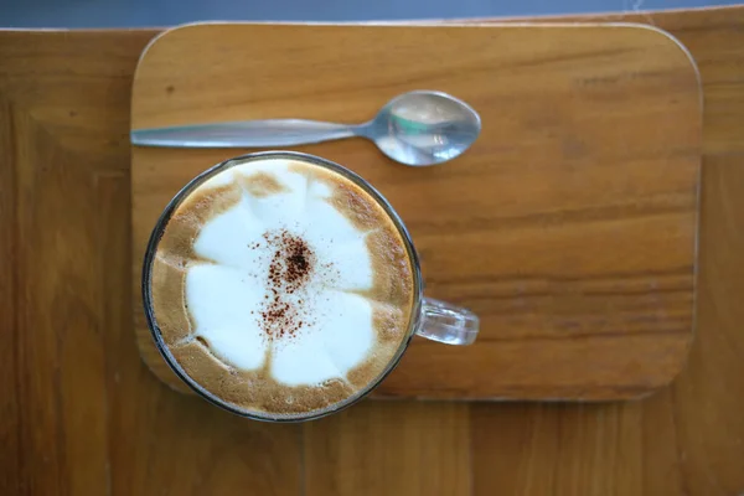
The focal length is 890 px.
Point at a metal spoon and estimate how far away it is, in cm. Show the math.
Pixel: (389, 130)
Opposite edges: (132, 138), (479, 125)
Apparent size = sqrt((479 - 132)^2 + (138 - 125)^2) = 347 px
Physical size: about 13.2 cm
Depth = focal length * physical size / apparent size = 890 * 13.2 / 347 = 33.9 cm
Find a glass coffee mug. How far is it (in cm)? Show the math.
Pixel: (419, 318)
Opposite edges: (144, 300), (476, 318)
Apparent size = sqrt((476 - 144)^2 + (318 - 300)^2) = 332 px
Physical size: about 11.8 cm
Depth = focal length * physical size / apparent size = 890 * 11.8 / 332 = 31.6 cm
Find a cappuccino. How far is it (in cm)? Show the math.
Pixel: (282, 287)
Opposite edges: (163, 227), (401, 349)
Apparent size = sqrt((401 - 163)^2 + (349 - 227)^2) = 267 px
Physical size: about 9.1 cm
Depth = focal length * physical size / apparent size = 890 * 9.1 / 267 = 30.3 cm
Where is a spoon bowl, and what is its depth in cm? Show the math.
Pixel: (423, 128)
Opposite edges: (360, 133), (480, 124)
Apparent size = sqrt((480 - 360)^2 + (133 - 124)^2) = 120 px
Physical size: about 4.6 cm
Depth = focal length * physical size / apparent size = 890 * 4.6 / 120 = 34.1 cm
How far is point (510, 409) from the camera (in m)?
0.355
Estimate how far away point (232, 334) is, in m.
0.303
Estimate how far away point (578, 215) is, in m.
0.342
